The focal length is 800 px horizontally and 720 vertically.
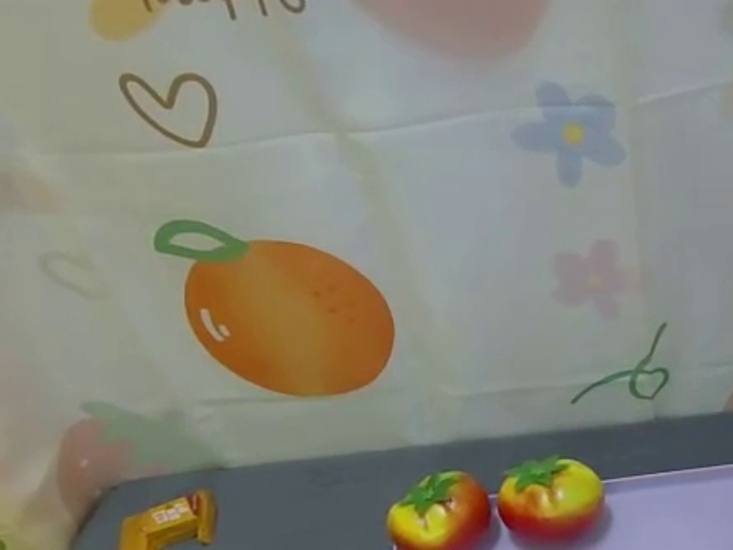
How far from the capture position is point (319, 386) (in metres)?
0.670

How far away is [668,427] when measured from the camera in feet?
2.083

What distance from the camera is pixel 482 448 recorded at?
698 millimetres

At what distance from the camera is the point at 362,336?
628mm

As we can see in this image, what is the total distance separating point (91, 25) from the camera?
20.75 inches

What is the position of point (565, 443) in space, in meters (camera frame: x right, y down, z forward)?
(0.169, 0.160, 0.665)

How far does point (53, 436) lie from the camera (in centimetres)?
71.5

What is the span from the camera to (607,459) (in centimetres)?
66.1

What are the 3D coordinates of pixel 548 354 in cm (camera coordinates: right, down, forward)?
(13.9, 6.7, 60.7)

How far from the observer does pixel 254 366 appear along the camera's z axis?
670mm

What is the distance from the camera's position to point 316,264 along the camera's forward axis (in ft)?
1.952

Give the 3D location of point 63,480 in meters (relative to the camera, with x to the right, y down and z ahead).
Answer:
(-0.252, 0.198, 0.734)
